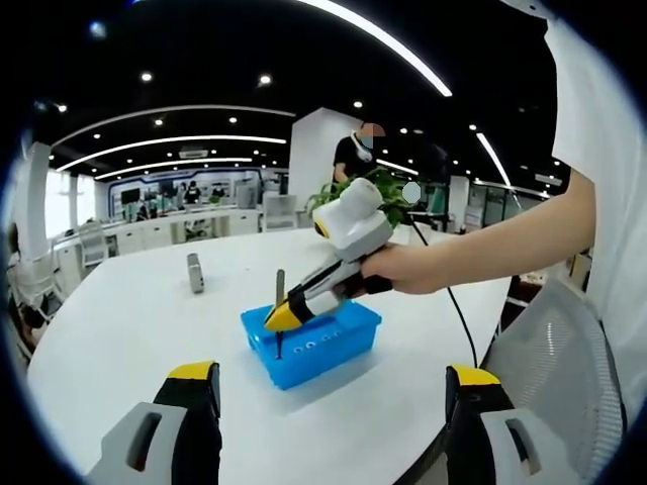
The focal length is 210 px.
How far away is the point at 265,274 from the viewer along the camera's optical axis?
1.866 ft

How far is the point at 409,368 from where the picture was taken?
0.847 feet

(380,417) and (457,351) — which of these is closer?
(380,417)

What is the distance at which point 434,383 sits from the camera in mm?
226

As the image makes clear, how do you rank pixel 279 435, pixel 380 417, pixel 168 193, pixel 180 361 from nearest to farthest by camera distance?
pixel 279 435 < pixel 380 417 < pixel 180 361 < pixel 168 193

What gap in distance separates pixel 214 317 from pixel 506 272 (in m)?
0.452

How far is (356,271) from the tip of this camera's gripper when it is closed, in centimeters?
11.6

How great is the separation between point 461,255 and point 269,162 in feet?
18.900

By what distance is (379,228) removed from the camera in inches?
8.53

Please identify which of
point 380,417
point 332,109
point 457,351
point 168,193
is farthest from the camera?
point 168,193

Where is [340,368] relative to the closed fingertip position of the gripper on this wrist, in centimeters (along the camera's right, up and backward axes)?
(0.2, -8.0, -14.4)

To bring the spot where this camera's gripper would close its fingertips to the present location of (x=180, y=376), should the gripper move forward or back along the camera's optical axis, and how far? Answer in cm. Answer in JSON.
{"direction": "back", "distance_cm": 4.4}

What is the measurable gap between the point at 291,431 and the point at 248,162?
590.1cm

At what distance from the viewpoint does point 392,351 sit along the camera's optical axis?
0.970ft

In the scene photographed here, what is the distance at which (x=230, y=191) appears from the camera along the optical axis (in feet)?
15.736

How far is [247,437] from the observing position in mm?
145

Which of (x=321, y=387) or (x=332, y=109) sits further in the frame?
(x=332, y=109)

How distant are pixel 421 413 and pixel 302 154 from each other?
149.12 inches

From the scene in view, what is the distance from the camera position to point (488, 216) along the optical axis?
438.4cm

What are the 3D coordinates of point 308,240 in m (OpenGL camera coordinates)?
(-0.127, 0.107, -0.991)

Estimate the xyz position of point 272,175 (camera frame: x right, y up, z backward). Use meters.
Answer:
(-1.660, 2.312, -5.055)

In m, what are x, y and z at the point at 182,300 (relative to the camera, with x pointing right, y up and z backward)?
(-0.341, -0.081, -0.380)

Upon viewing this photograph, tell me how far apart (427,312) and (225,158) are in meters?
5.889

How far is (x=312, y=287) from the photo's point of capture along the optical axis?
23.3 cm

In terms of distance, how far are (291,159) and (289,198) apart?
3.830 feet

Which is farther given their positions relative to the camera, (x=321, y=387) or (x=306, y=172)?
(x=306, y=172)

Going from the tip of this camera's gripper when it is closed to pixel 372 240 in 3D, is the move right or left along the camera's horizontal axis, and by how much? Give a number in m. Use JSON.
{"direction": "right", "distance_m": 0.034}
